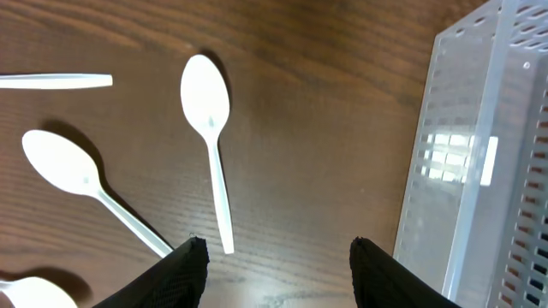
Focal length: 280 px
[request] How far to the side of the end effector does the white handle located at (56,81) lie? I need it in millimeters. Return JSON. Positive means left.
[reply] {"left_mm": 178}
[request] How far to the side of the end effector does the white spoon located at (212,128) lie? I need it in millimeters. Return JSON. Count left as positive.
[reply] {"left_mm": 53}
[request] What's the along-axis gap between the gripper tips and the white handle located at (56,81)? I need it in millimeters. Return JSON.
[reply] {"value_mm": 154}
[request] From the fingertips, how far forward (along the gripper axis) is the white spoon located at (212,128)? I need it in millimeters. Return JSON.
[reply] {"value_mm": 147}
